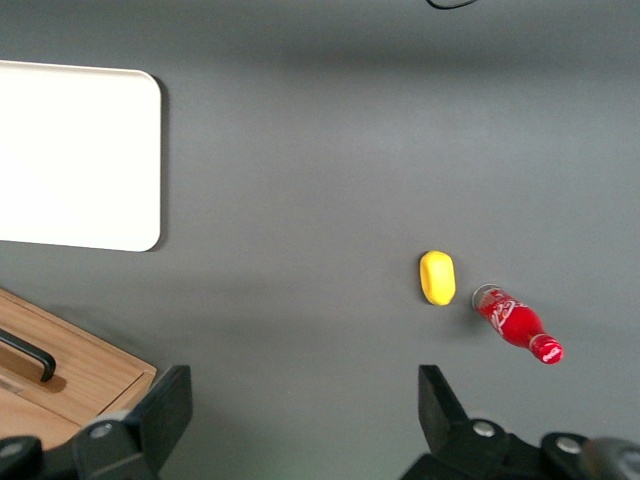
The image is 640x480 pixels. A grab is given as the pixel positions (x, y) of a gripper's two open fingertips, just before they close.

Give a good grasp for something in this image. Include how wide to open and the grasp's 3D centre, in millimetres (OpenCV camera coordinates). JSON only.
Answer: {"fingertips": [[413, 278], [457, 273]], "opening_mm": 65, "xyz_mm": [165, 53, 574]}

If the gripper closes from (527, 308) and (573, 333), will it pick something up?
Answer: No

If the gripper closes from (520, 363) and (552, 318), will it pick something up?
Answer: Yes

